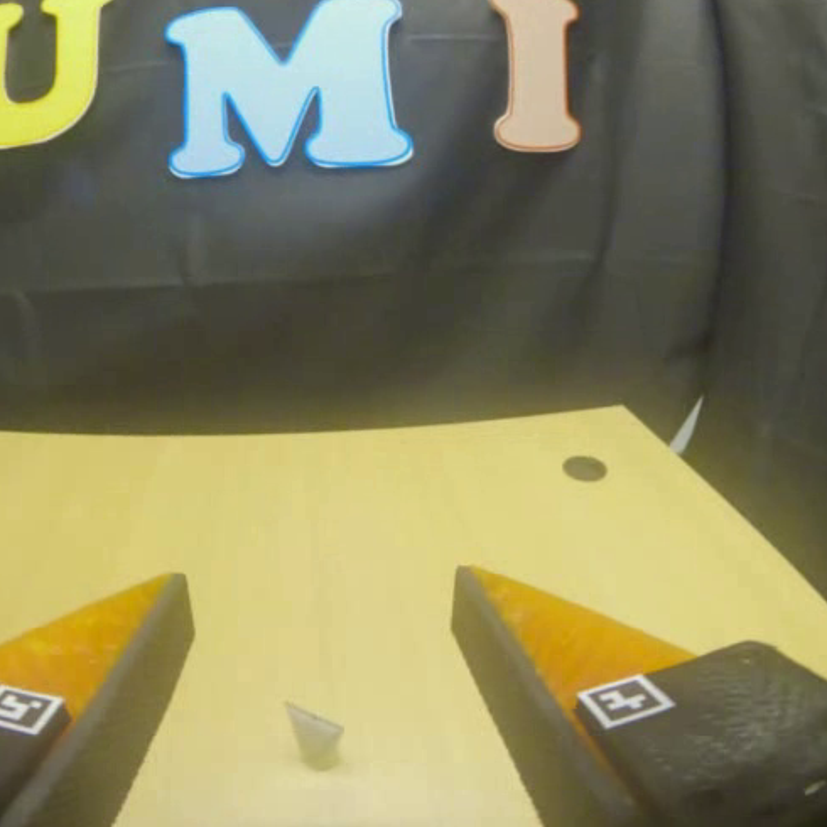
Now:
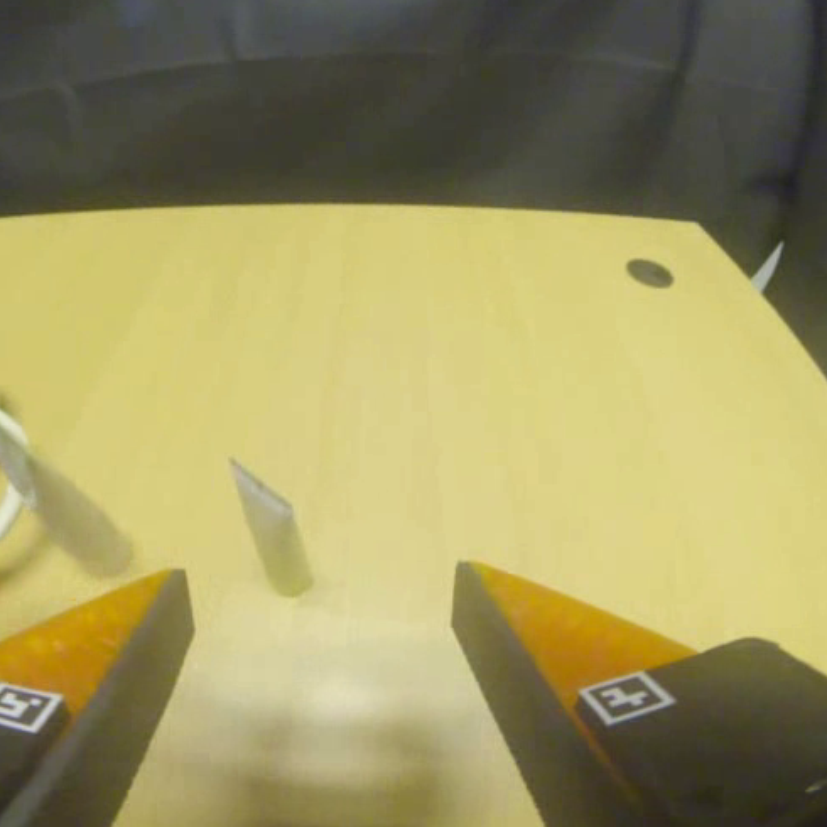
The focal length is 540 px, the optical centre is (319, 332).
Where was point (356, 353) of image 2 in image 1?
[340, 589]
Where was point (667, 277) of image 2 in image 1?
[601, 469]
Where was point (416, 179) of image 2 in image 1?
[359, 393]
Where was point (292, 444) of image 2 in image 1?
[301, 677]
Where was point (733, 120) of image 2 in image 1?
[651, 296]
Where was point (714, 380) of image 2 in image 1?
[655, 561]
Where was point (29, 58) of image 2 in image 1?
out of view
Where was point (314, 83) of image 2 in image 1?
[262, 305]
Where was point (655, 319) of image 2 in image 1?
[595, 512]
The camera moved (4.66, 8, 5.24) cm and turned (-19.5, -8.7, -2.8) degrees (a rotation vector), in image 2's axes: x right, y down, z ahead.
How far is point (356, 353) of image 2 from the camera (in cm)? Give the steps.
In image 1: (340, 589)
Lens distortion: too large to triangulate
Estimated depth ≈ 40.3 cm
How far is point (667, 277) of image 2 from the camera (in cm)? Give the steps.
In image 1: (601, 469)
Lens distortion: too large to triangulate
Estimated depth ≈ 46.5 cm
